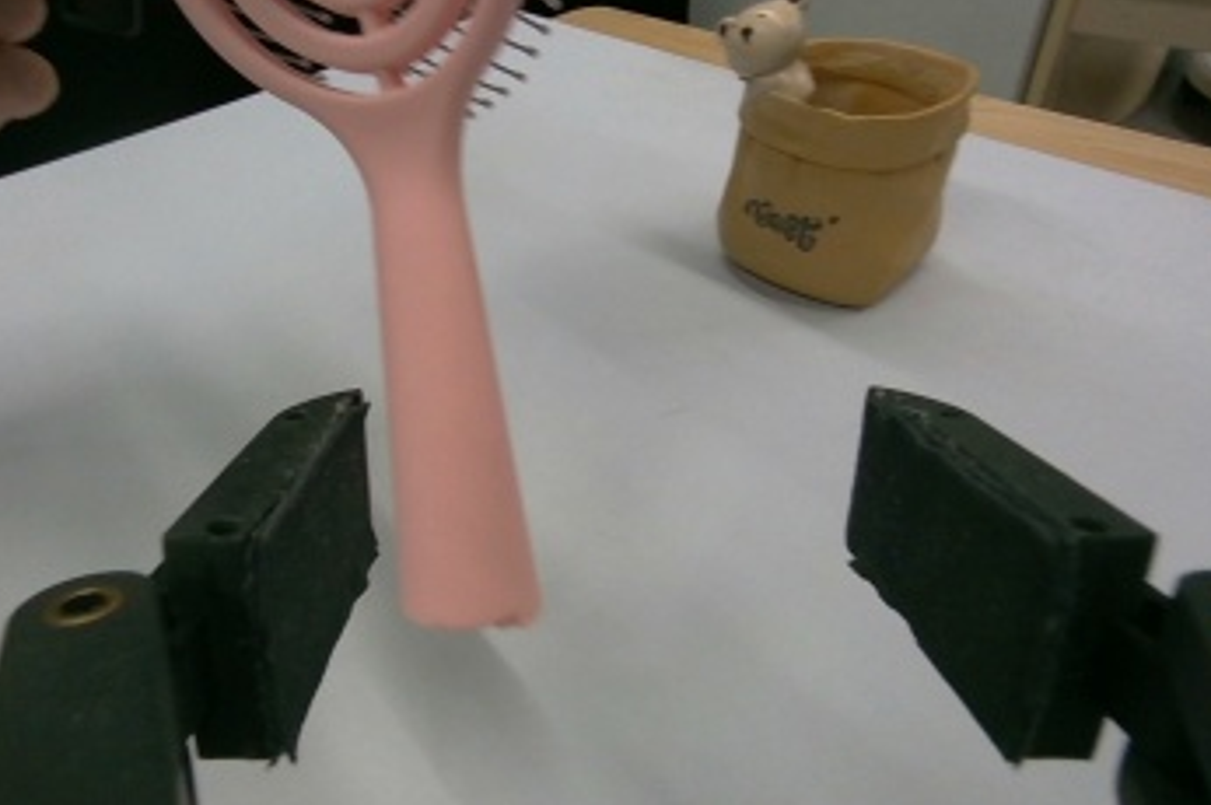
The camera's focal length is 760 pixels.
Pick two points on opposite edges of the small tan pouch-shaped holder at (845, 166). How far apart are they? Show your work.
Physical size ≈ 9.8 cm
Edges: (783, 287), (855, 38)
Size in the image = √((855 - 783)² + (287 - 38)²) = 259 px
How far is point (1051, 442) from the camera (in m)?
0.23
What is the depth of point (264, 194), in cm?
43.3
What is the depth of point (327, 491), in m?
0.08
